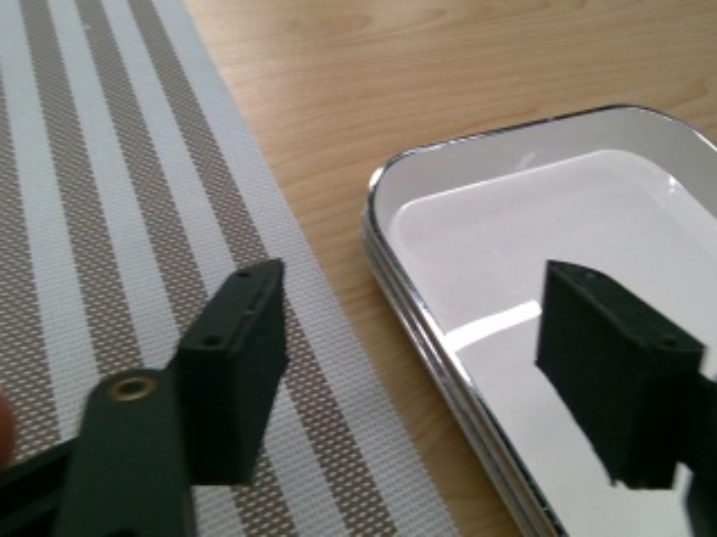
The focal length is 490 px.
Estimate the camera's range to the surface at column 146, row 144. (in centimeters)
The camera is 18 cm from the surface at column 146, row 144.

